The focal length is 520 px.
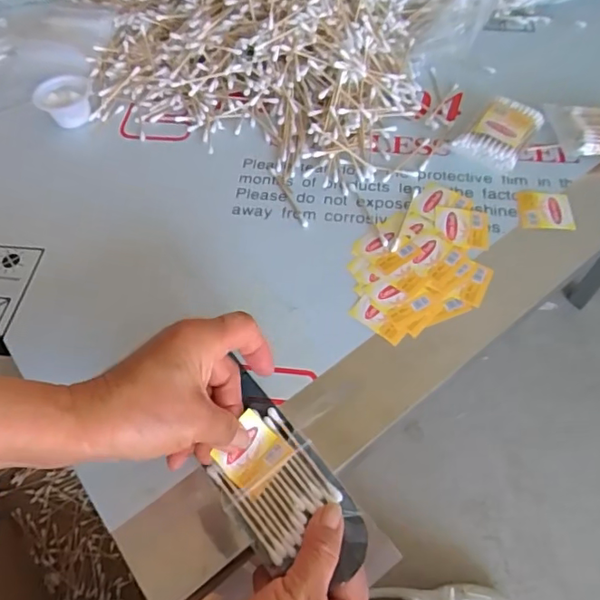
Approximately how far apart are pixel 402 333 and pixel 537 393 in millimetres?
575

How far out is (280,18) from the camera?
46.0cm

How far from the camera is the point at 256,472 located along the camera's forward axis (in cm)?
32.3

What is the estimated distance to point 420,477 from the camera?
76.8 cm

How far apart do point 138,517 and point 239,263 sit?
0.644 ft

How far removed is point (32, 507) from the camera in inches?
28.97

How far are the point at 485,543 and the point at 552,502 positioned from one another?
0.405 ft

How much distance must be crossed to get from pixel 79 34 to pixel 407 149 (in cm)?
38.1

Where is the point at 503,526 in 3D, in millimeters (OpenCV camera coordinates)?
(288, 320, 734)

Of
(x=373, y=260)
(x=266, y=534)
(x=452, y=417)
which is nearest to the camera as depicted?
(x=266, y=534)

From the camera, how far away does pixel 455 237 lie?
1.378ft

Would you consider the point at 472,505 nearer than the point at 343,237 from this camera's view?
No

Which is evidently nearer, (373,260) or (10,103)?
(373,260)

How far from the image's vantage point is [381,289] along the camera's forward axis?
396 mm

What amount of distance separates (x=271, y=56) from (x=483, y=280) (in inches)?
10.76

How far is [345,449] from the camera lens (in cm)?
33.6

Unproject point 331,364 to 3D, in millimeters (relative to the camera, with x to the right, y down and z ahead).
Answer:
(22, 46, 367)

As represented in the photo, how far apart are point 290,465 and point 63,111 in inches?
15.28

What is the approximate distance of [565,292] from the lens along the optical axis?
0.906 metres

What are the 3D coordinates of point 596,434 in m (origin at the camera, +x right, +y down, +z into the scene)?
(0.462, 0.209, 0.807)

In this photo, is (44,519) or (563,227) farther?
(44,519)

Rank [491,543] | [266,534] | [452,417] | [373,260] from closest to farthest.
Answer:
[266,534] → [373,260] → [491,543] → [452,417]

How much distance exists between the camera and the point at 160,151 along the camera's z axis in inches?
19.30
